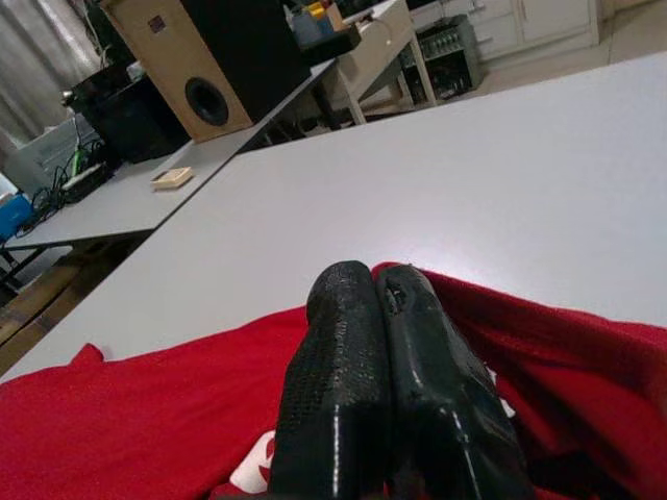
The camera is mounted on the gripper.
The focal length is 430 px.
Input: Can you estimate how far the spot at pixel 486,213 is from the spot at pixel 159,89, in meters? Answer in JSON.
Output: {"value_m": 0.843}
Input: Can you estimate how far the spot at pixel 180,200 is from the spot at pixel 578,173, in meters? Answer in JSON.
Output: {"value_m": 0.600}
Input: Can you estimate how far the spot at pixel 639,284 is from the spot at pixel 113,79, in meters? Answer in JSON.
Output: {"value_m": 1.154}
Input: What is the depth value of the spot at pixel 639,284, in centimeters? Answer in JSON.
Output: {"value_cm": 23.5}
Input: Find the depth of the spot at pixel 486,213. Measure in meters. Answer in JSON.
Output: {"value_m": 0.342}
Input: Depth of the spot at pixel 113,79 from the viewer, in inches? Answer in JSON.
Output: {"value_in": 40.2}
